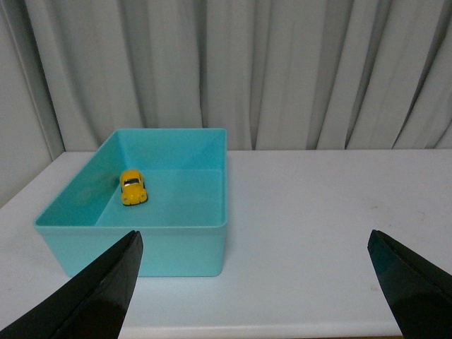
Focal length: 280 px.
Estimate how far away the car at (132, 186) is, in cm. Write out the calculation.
Physical size ~ 6.8 cm
Opposite edges: (131, 170), (135, 205)
Apparent size = sqrt((135 - 131)**2 + (205 - 170)**2) = 35 px
Depth = focal length * physical size / apparent size = 280 * 6.8 / 35 = 54.4 cm
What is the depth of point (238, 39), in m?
0.576
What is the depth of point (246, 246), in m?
0.450
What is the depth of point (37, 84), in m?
0.624
